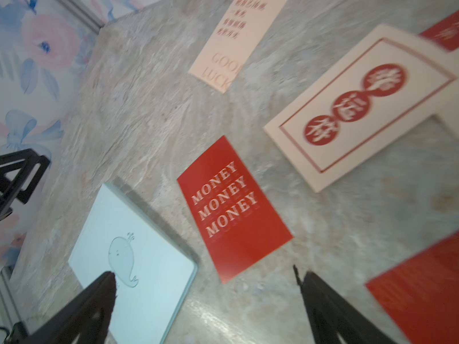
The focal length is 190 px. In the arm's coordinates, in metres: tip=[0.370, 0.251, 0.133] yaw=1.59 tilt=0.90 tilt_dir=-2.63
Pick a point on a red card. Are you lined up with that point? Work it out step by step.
Red card: at (242, 227)
Going straight down, the gripper lands at: (274, 259)
Gap right in the image ≈ -0.032 m
Gap up in the image ≈ 0.030 m
Image right, in the arm's axes = (cos(yaw), sin(yaw)) = (cos(1.59), sin(1.59)) = (-0.019, 1.000)
Image up, in the arm's axes = (-sin(yaw), cos(yaw)) = (-1.000, -0.019)
Move = gap right * image right + gap up * image up = -0.032 * (-0.019, 1.000) + 0.030 * (-1.000, -0.019) = (-0.029, -0.033) m
New position = tip + move = (0.370, 0.251) + (-0.029, -0.033) = (0.341, 0.218) m
Distance to move = sqrt((-0.029)^2 + (-0.033)^2) = 0.044 m
Lined up (within 0.02 m)? 0.044 >= 0.02, so no
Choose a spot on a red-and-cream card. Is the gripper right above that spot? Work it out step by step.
Red-and-cream card: at (393, 80)
Going straight down, the gripper lands at: (274, 259)
Gap right in the image ≈ 0.123 m
Gap up in the image ≈ 0.150 m
Image right, in the arm's axes = (cos(yaw), sin(yaw)) = (cos(1.59), sin(1.59)) = (-0.019, 1.000)
Image up, in the arm's axes = (-sin(yaw), cos(yaw)) = (-1.000, -0.019)
Move = gap right * image right + gap up * image up = 0.123 * (-0.019, 1.000) + 0.150 * (-1.000, -0.019) = (-0.152, 0.120) m
New position = tip + move = (0.370, 0.251) + (-0.152, 0.120) = (0.218, 0.371) m
Distance to move = sqrt((-0.152)^2 + 0.120^2) = 0.194 m
Lined up (within 0.02 m)? 0.194 >= 0.02, so no
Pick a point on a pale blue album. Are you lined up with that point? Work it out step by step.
Pale blue album: at (122, 244)
Going straight down, the gripper lands at: (274, 259)
Gap right in the image ≈ -0.222 m
Gap up in the image ≈ 0.008 m
Image right, in the arm's axes = (cos(yaw), sin(yaw)) = (cos(1.59), sin(1.59)) = (-0.019, 1.000)
Image up, in the arm's axes = (-sin(yaw), cos(yaw)) = (-1.000, -0.019)
Move = gap right * image right + gap up * image up = -0.222 * (-0.019, 1.000) + 0.008 * (-1.000, -0.019) = (-0.004, -0.222) m
New position = tip + move = (0.370, 0.251) + (-0.004, -0.222) = (0.366, 0.029) m
Distance to move = sqrt((-0.004)^2 + (-0.222)^2) = 0.222 m
Lined up (within 0.02 m)? 0.222 >= 0.02, so no
